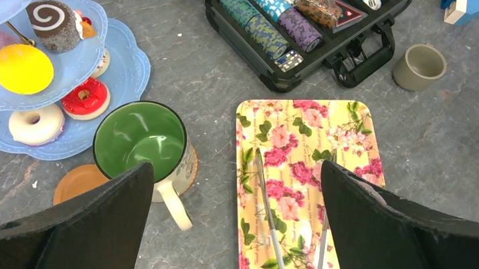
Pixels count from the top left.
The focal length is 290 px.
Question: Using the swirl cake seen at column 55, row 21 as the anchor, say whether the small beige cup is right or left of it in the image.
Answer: Right

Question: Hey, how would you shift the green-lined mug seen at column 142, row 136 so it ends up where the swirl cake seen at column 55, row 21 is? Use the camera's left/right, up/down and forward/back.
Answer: 0.086 m to the left, then 0.139 m up, then 0.058 m back

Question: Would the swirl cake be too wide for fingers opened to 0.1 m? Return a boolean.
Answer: False

